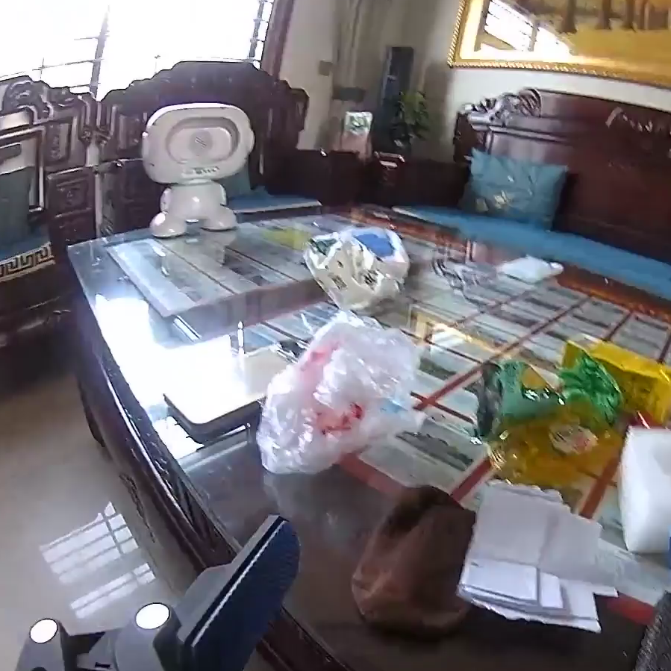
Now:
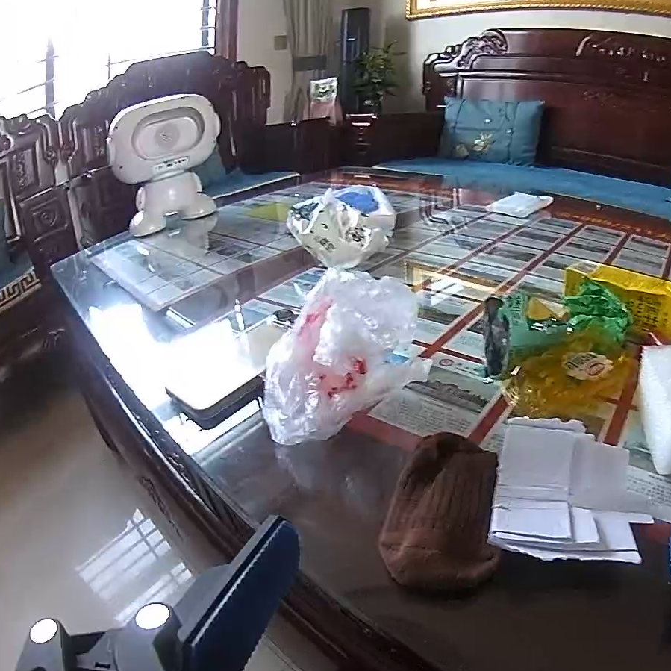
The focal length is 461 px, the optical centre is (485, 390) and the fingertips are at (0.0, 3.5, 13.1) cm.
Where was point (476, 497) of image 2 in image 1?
[450, 551]
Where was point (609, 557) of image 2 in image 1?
[570, 623]
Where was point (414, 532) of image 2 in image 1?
[387, 575]
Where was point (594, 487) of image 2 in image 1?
[564, 555]
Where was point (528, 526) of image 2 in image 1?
[497, 585]
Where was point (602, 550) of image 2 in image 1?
[564, 616]
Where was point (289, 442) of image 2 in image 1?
[278, 471]
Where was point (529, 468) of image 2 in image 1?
[504, 530]
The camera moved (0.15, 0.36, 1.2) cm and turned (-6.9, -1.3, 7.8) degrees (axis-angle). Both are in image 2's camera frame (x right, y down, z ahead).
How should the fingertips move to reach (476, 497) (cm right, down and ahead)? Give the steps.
Same point in image 1: (450, 551)
Lens distortion: small
Without the rotation = (450, 551) rotated by (6.9, 1.3, -7.8) degrees = (479, 493)
Shift in y = 493 − 497 = -4 px, too small to triangulate
Estimated depth ≈ 24.2 cm
Right of the camera ≈ -0.5 cm
Down from the camera ≈ 5.8 cm
From the fingertips = (right, down, depth) − fingertips = (-0.5, 5.8, 24.2) − (0.0, 3.5, 13.1) = (-0.5, 2.3, 11.1) cm
Between the fingers? no
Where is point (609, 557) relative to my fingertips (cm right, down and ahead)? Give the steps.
Same point in image 1: (570, 623)
Lens distortion: too large to triangulate
Estimated depth ≈ 20.7 cm
Right of the camera ≈ 6.0 cm
Down from the camera ≈ 8.1 cm
From the fingertips = (right, down, depth) − fingertips = (6.0, 8.1, 20.7) − (0.0, 3.5, 13.1) = (6.0, 4.6, 7.6) cm
Between the fingers? no
